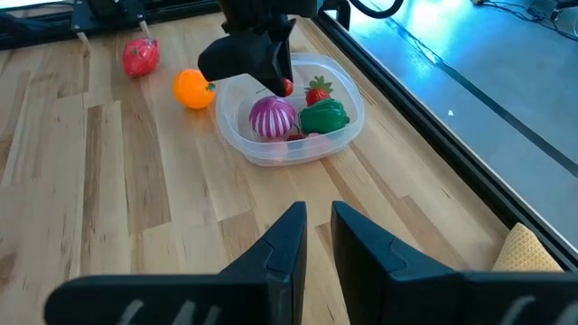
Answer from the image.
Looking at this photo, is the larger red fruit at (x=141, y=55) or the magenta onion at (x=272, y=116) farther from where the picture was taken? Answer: the larger red fruit
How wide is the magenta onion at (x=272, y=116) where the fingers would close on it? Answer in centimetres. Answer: around 5.4 centimetres
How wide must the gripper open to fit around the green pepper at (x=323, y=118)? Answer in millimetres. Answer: around 54 millimetres
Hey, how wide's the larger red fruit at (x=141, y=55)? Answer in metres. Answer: around 0.053 metres
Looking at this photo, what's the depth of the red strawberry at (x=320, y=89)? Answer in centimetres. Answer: around 38.2 centimetres
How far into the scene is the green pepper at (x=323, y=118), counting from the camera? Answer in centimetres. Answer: around 34.6 centimetres
